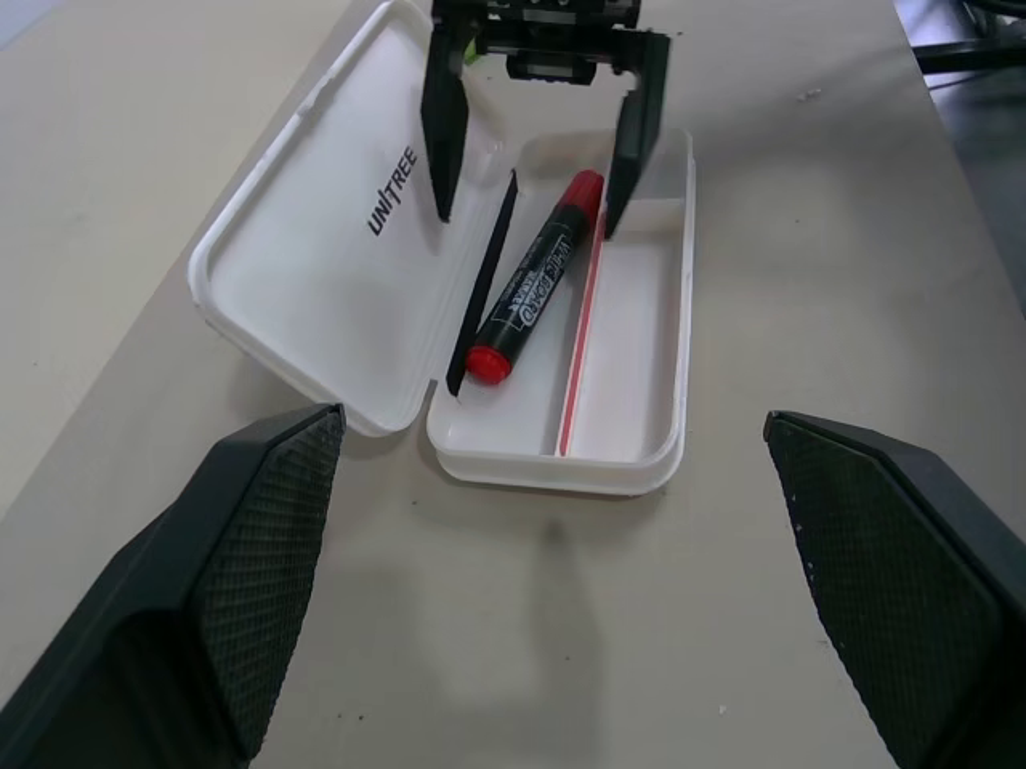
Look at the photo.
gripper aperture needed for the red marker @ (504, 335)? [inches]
0.6
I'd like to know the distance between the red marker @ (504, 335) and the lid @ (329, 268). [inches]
2.6
